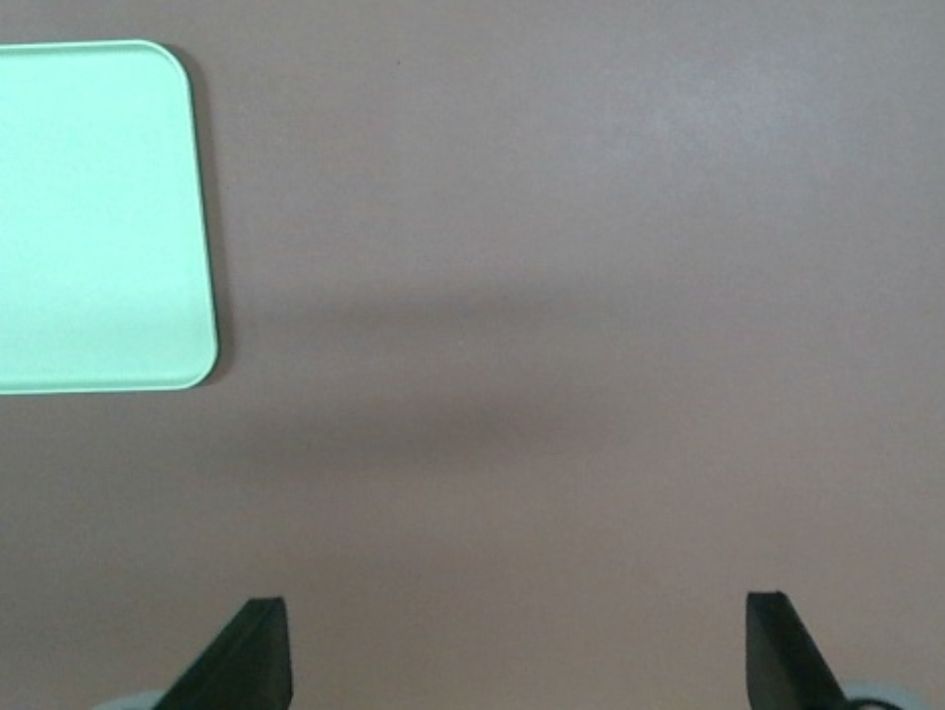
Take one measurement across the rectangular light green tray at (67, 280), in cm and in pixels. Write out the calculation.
Physical size: about 26.8 cm
Edge pixels: (59, 44), (70, 390)
Apparent size = sqrt((70 - 59)^2 + (390 - 44)^2) = 346 px
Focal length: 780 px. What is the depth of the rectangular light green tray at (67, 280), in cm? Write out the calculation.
Distance = focal length * physical size / apparent size = 780 * 26.8 / 346 = 60.4 cm
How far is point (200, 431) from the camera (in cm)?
63.2
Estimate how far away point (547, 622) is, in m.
0.655
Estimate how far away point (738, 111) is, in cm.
57.9
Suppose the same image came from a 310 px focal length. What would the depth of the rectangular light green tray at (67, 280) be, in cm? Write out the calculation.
Distance = focal length * physical size / apparent size = 310 * 26.8 / 346 = 24.0 cm
